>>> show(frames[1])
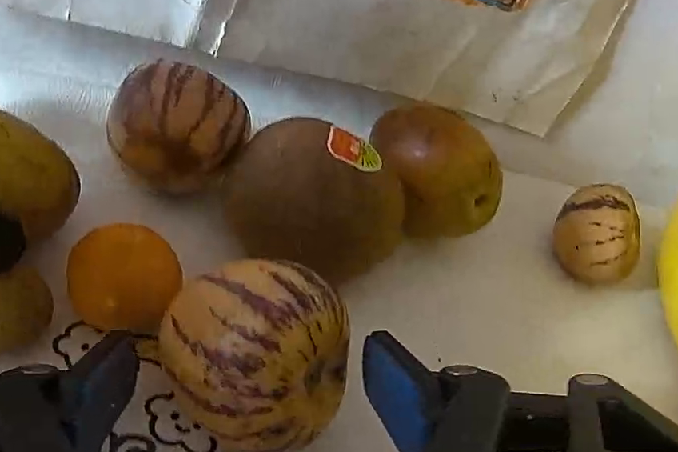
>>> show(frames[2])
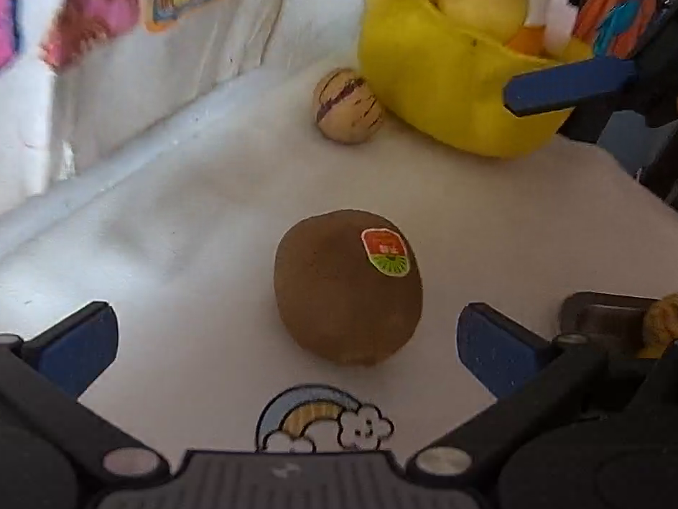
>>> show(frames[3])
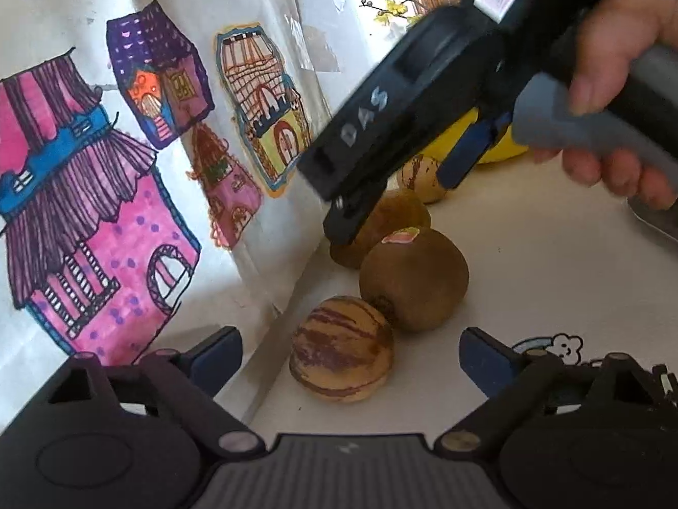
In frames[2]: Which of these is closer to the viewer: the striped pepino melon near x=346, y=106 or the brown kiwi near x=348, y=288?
The brown kiwi.
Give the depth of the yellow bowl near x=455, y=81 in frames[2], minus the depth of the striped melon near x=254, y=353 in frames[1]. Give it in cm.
18 centimetres.
